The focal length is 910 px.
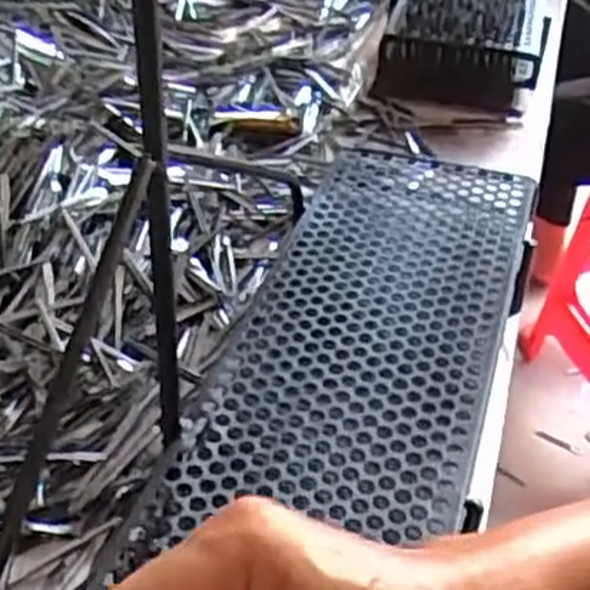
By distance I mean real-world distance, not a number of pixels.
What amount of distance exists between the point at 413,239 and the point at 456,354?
0.361 feet

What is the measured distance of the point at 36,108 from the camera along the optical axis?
28.44 inches

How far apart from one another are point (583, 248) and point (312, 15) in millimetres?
614

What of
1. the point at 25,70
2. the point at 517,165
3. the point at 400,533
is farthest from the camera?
the point at 517,165

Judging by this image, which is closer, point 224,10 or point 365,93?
point 365,93

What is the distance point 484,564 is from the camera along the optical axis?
29.2 cm

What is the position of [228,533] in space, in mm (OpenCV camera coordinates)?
(-19, 68, 261)

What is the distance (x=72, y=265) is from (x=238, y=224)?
0.423 ft

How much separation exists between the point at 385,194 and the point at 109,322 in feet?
0.68

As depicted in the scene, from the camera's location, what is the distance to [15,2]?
0.87 m

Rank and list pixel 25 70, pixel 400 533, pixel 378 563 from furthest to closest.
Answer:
pixel 25 70 → pixel 400 533 → pixel 378 563

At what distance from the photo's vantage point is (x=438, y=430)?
0.45 m

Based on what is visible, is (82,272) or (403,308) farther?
(82,272)

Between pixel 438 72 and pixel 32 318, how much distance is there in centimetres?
49.7

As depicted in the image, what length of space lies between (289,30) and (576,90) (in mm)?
387

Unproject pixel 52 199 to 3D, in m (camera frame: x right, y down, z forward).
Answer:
(-0.162, -0.064, 0.601)

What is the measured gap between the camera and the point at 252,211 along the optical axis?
2.230 feet

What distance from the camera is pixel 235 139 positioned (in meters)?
0.77

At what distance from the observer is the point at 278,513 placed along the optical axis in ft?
0.89

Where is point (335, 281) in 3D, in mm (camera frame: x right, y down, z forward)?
(25, -8, 552)

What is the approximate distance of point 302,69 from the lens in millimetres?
899

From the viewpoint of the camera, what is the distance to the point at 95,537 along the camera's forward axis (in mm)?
475

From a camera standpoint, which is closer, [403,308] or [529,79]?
[403,308]
